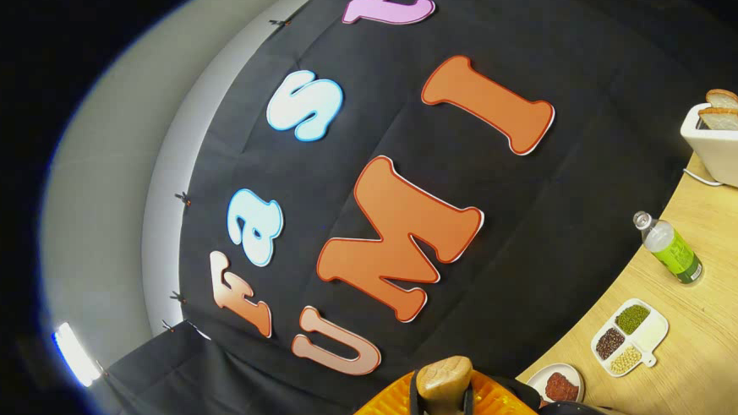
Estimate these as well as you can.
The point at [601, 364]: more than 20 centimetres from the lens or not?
Yes.
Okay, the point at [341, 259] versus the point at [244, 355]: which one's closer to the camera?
The point at [341, 259].
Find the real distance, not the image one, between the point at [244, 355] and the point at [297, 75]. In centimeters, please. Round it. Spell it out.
One hundred ten centimetres.
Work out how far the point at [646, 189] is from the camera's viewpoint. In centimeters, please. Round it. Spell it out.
Thirty-eight centimetres.
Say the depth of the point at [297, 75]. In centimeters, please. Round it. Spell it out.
Sixty-four centimetres.
